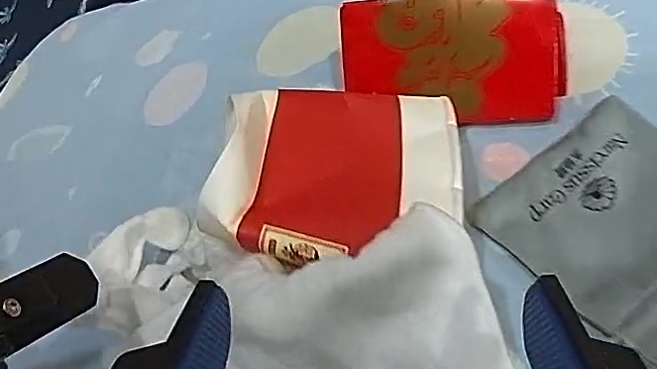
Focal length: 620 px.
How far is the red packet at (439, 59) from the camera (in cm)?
25.9
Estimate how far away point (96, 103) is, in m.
0.376
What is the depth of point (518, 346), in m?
0.192
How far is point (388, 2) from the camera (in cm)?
24.7
